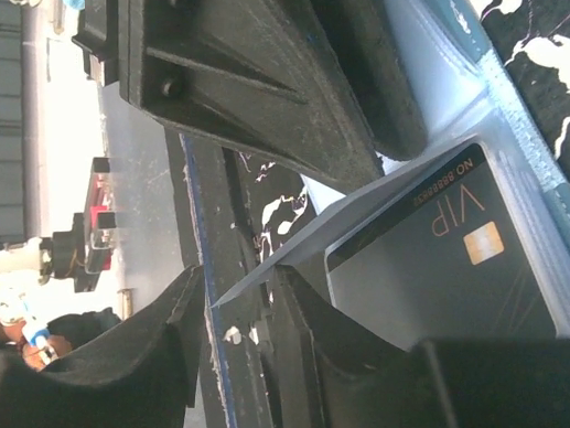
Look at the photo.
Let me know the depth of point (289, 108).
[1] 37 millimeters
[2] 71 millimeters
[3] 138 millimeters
3

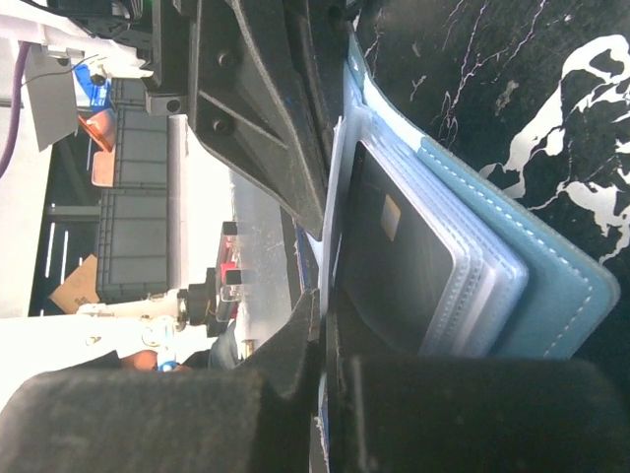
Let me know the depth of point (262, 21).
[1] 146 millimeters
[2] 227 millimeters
1

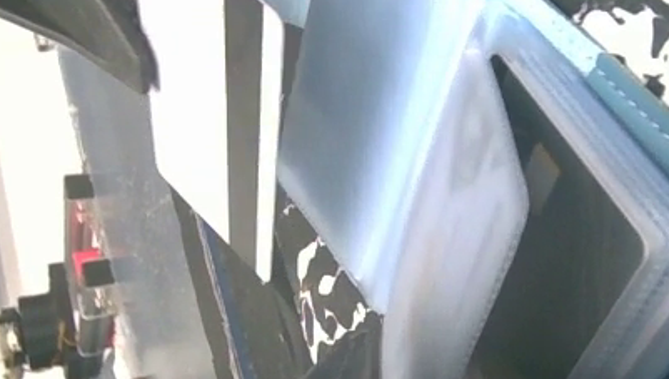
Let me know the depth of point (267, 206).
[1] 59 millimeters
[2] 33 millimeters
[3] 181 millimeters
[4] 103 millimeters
3

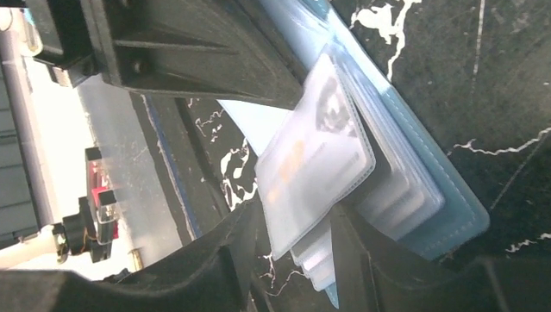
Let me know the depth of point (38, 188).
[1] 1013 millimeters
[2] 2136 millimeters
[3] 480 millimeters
2

